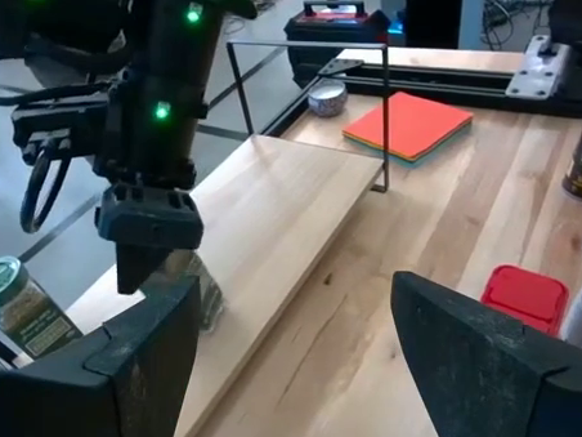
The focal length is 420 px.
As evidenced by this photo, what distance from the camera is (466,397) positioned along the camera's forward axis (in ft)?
0.253

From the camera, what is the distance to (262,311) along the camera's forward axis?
37.4 cm

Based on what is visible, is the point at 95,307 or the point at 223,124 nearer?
the point at 95,307

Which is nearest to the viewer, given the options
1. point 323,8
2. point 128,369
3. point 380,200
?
point 128,369

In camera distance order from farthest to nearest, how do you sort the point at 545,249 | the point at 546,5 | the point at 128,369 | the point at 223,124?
1. the point at 546,5
2. the point at 223,124
3. the point at 545,249
4. the point at 128,369

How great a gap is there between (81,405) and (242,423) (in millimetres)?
333

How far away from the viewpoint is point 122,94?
0.242 meters

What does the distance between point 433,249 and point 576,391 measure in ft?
1.343

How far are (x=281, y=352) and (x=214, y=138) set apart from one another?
6.825 ft

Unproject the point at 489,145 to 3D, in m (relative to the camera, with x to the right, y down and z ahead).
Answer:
(0.254, -0.095, 0.559)

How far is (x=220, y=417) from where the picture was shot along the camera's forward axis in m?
0.350

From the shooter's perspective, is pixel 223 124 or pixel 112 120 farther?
pixel 223 124

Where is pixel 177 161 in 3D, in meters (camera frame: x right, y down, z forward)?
(-0.075, -0.037, 0.268)

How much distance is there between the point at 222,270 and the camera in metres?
0.416

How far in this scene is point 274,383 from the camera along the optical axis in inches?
14.43

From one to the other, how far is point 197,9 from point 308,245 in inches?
9.83

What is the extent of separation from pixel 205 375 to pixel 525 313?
240mm

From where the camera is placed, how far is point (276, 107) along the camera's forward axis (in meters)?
2.457

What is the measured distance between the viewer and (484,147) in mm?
556

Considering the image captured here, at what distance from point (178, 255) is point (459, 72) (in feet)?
1.860

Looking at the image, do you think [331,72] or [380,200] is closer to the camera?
[380,200]

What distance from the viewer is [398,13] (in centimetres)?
239.2

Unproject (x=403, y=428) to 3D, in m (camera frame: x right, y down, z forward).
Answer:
(0.086, 0.161, 0.326)
